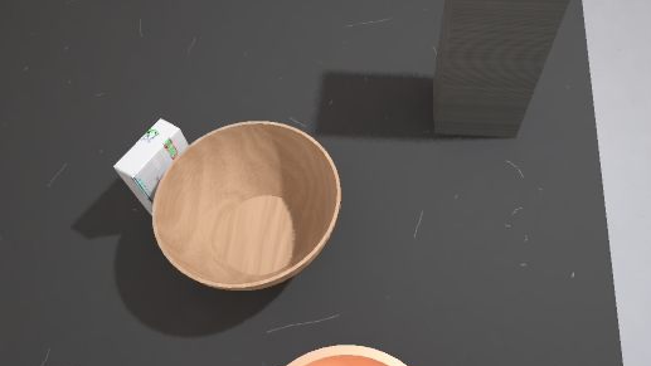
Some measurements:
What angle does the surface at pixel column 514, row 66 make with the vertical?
0°
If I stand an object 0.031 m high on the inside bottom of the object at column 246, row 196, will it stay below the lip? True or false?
true
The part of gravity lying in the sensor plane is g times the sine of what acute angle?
31°
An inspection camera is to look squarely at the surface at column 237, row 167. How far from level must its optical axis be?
28°
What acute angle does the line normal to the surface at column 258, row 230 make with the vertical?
0°
